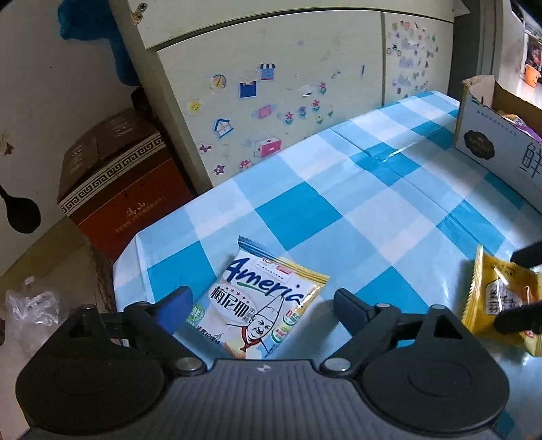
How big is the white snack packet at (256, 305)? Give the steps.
True span ≈ 7.0 cm
Edge pixels: (229, 353), (283, 259)
Apparent span = √((283 − 229)² + (353 − 259)²) = 108 px
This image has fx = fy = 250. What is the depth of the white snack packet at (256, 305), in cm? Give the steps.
Depth = focal length × true span ÷ apparent span = 250 × 7.0 ÷ 108 = 16.2 cm
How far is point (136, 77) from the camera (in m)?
0.463
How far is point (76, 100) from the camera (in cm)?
43.2
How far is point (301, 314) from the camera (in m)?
0.147
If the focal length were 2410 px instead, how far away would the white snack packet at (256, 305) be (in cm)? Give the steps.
Depth = focal length × true span ÷ apparent span = 2410 × 7.0 ÷ 108 = 156.2 cm
